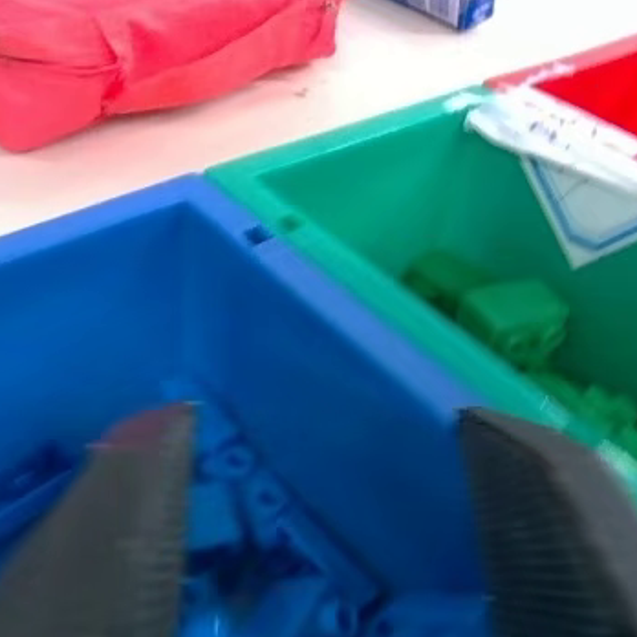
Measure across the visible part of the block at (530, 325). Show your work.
True size ≈ 3.4 cm
Edge pixels: (480, 288), (558, 346)
Apparent size = √((558 − 480)² + (346 − 288)²) = 97 px
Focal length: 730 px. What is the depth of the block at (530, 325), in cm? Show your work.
Distance = focal length × true size ÷ apparent size = 730 × 3.4 ÷ 97 = 25.6 cm
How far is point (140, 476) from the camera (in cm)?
7.7
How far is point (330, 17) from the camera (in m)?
0.408
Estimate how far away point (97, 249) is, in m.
0.181
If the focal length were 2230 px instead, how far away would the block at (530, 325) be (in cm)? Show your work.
Distance = focal length × true size ÷ apparent size = 2230 × 3.4 ÷ 97 = 78.2 cm
